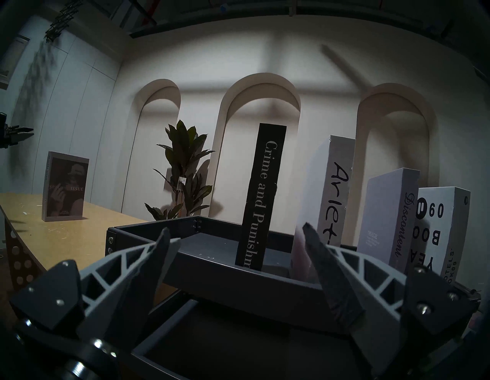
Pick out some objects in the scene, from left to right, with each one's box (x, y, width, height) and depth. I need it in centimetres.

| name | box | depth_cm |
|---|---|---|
| brown book | [42, 151, 47, 70] | 63.5 |
| green potted plant | [145, 120, 69, 100] | 178.2 |
| black book | [235, 123, 51, 147] | 27.0 |
| white book | [290, 135, 65, 146] | 26.8 |
| white book | [357, 168, 63, 105] | 27.7 |

